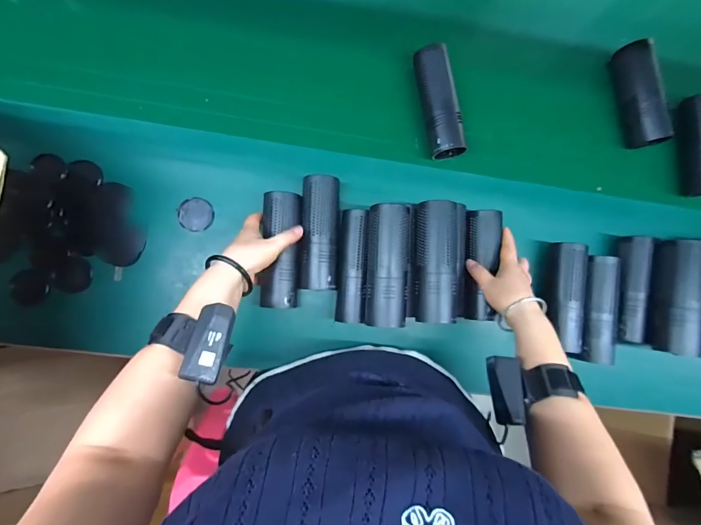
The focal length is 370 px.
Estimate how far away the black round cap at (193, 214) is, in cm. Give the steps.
Edges: (177, 214), (214, 214)
Real span ≈ 5.6 cm
Span in the image = 214 - 177 = 37 px
Depth = focal length × real span / span in the image = 370 × 5.6 / 37 = 56.0 cm
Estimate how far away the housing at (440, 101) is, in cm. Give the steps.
Edges: (429, 44), (450, 158)
Real span ≈ 17.8 cm
Span in the image = √((450 - 429)² + (158 - 44)²) = 116 px
Depth = focal length × real span / span in the image = 370 × 17.8 / 116 = 56.8 cm
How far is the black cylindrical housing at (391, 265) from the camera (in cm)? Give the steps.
Edges: (391, 203), (384, 327)
Real span ≈ 17.3 cm
Span in the image = √((391 - 384)² + (327 - 203)²) = 124 px
Depth = focal length × real span / span in the image = 370 × 17.3 / 124 = 51.6 cm
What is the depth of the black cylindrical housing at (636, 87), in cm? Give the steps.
Edges: (626, 44), (651, 145)
Real span ≈ 17.3 cm
Span in the image = √((651 - 626)² + (145 - 44)²) = 104 px
Depth = focal length × real span / span in the image = 370 × 17.3 / 104 = 61.5 cm
